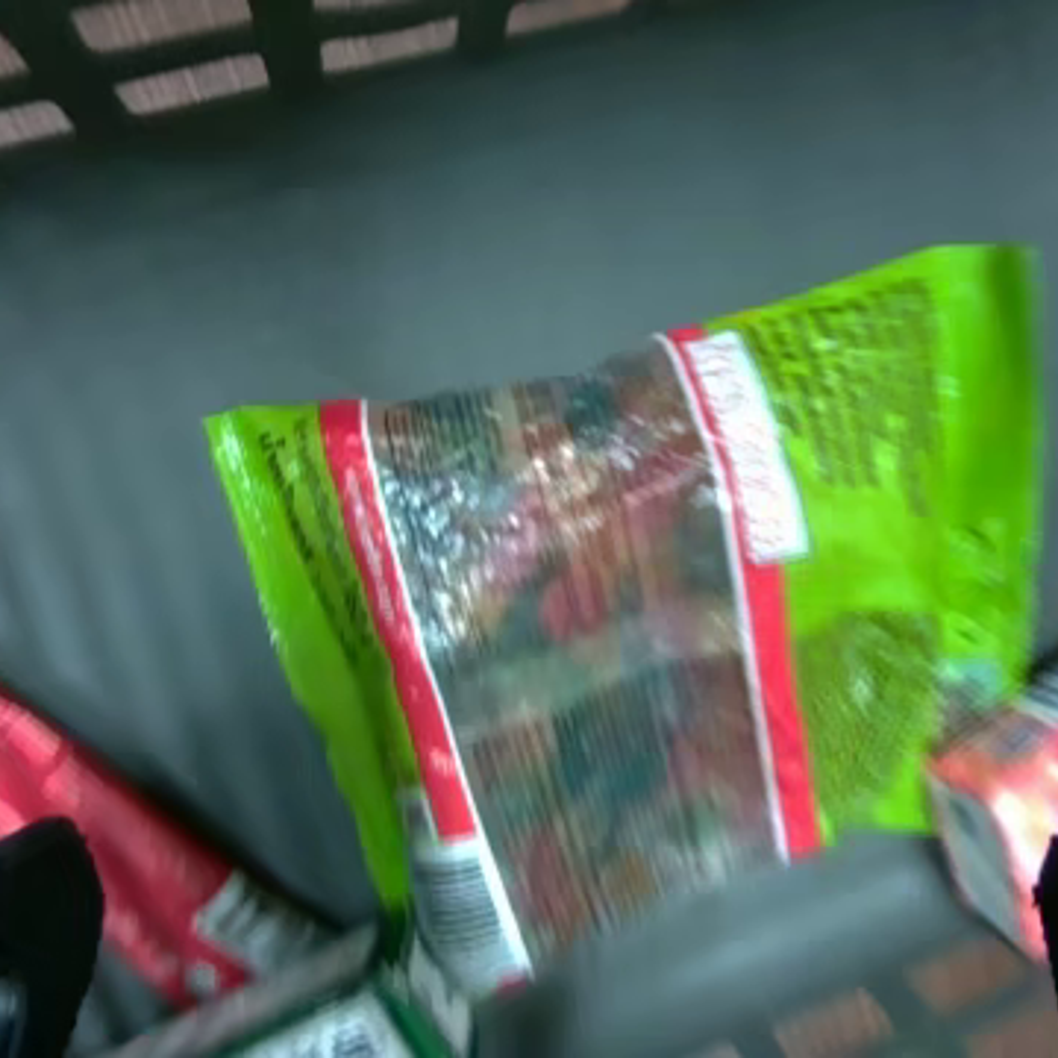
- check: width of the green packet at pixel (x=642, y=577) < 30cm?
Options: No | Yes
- Yes
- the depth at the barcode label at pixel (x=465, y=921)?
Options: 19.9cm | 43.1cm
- 19.9cm
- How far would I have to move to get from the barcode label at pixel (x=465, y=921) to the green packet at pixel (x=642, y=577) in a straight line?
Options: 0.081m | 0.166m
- 0.081m
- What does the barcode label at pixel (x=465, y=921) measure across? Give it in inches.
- 0.7in.
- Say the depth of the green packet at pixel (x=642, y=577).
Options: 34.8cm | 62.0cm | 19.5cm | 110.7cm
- 19.5cm
